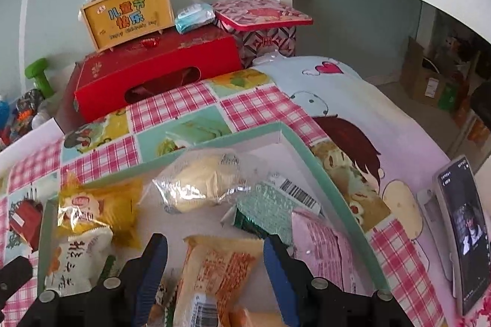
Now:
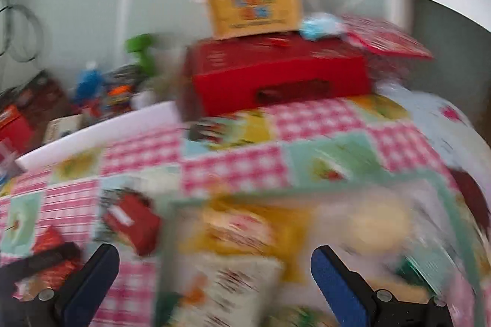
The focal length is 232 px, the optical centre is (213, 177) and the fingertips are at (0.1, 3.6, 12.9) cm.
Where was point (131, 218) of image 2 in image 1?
[23, 221]
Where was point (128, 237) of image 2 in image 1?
[24, 237]
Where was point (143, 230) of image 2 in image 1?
[33, 229]
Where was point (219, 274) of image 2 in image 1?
[70, 247]
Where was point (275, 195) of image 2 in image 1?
[120, 176]
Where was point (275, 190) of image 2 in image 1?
[120, 173]
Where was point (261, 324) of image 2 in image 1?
[92, 279]
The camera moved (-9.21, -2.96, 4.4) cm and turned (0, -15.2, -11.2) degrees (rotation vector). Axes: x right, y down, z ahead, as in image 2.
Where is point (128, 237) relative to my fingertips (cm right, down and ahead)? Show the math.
In image 1: (24, 237)
Lens distortion: large, but it has little effect on this depth
Without the rotation = (24, 237) rotated by (0, 15.2, 11.2) degrees = (103, 201)
Disparity in y = 201 - 237 = -36 px
Pixels from centre = 201 - 177 = 24 px
Depth = (focal length * move down - pixels from centre * move ahead) / disparity = (232 * (-2.96) - 24 * 4.4) / (-36) = (-686.72 - 105.6) / (-36) = -792.32 / (-36) = 22.0 cm
Right of the camera ~ -8.7 cm
Down from the camera ~ 6.1 cm
Offset = (right, down, depth) - fingertips = (-8.7, 6.1, 22.0) - (0.1, 3.6, 12.9) = (-8.8, 2.5, 9.1) cm
Between the fingers? no
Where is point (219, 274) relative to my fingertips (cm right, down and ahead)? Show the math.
In image 1: (70, 247)
Lens distortion: too large to triangulate
Depth ~ 15.4 cm
Right of the camera ~ 0.4 cm
Down from the camera ~ 6.8 cm
Offset = (right, down, depth) - fingertips = (0.4, 6.8, 15.4) - (0.1, 3.6, 12.9) = (0.3, 3.2, 2.5) cm
Between the fingers? no
